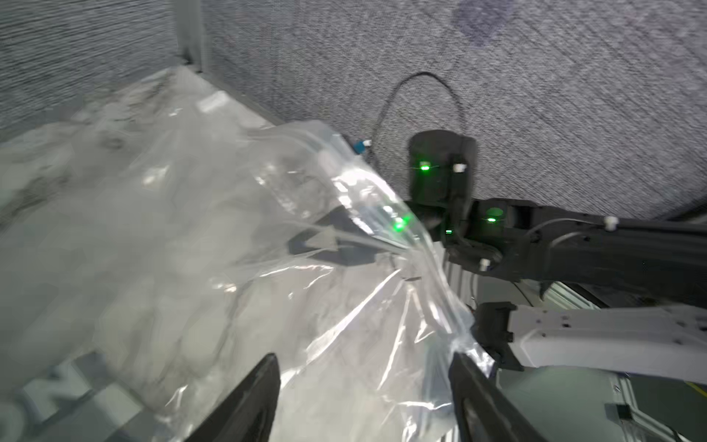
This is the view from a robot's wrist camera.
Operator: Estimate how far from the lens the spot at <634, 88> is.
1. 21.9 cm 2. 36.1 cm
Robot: 2.
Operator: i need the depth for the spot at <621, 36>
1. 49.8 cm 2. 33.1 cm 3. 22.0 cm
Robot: 2.
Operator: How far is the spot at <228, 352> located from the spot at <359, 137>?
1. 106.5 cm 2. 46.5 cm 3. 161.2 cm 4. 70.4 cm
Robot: 2.
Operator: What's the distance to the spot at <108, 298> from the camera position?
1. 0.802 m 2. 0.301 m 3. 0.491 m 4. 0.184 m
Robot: 2.
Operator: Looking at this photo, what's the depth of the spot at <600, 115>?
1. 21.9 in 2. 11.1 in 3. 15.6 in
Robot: 3.
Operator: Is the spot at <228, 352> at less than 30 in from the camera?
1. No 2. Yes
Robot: 2.
